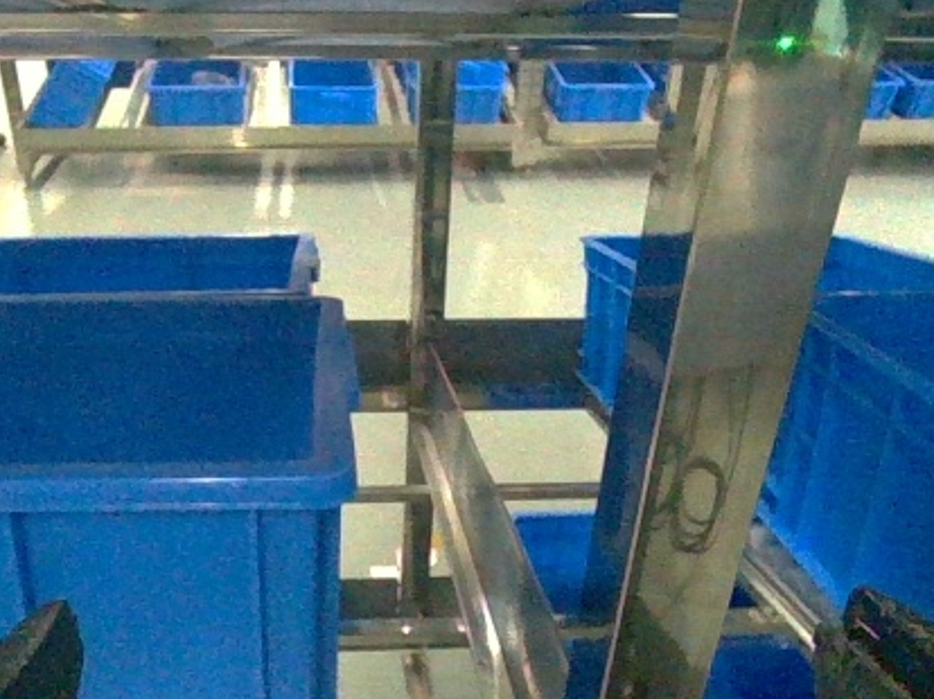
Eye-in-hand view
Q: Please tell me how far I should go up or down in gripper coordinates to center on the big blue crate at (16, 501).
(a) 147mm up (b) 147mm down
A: b
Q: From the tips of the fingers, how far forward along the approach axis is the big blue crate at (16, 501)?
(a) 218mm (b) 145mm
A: a
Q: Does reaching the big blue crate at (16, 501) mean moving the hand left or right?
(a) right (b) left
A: b
